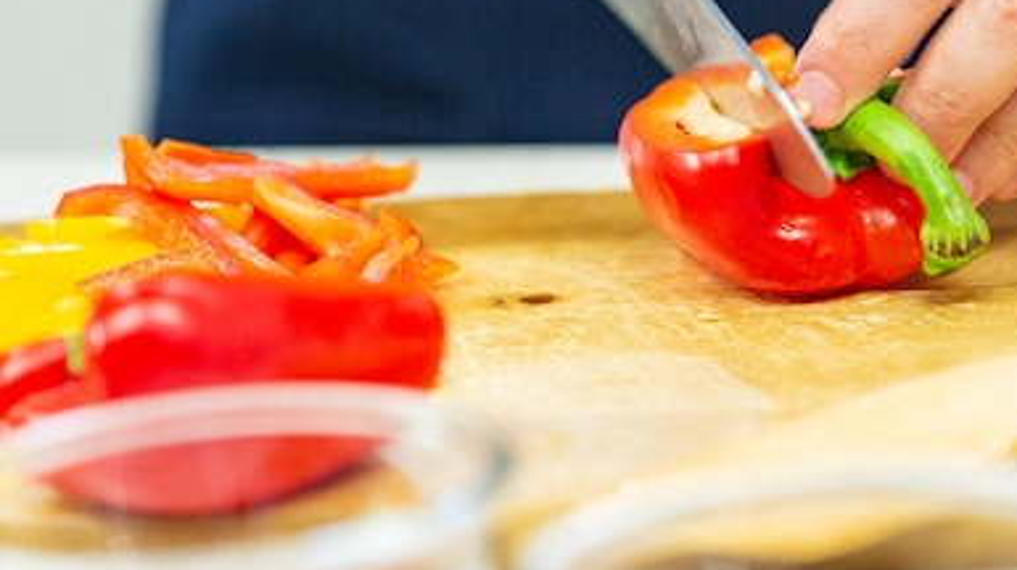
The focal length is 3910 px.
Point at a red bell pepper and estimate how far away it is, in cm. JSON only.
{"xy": [785, 220], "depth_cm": 106.3}
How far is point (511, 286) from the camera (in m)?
1.106
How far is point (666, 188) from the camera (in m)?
1.079
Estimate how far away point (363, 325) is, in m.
0.942
